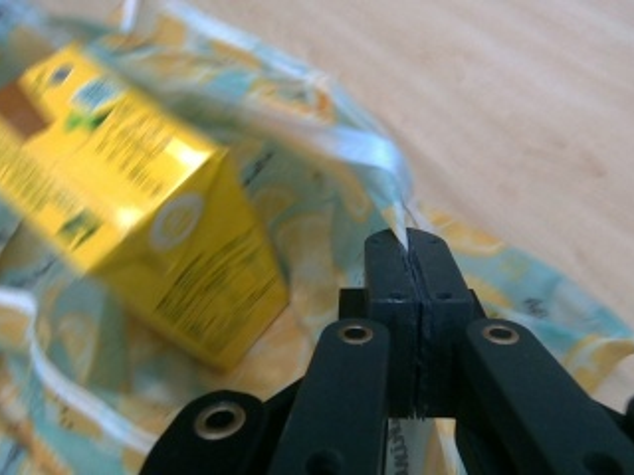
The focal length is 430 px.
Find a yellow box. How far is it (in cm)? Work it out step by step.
Pixel: (117, 183)
Edges: (75, 267), (184, 123)
Span in pixels = sqrt((184 - 75)^2 + (267 - 123)^2) = 181 px
Real span ≈ 4.0 cm
Distance = focal length * real span / span in pixels = 430 * 4.0 / 181 = 9.5 cm
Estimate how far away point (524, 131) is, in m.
0.24
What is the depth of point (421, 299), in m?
0.08
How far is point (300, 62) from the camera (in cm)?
26.8
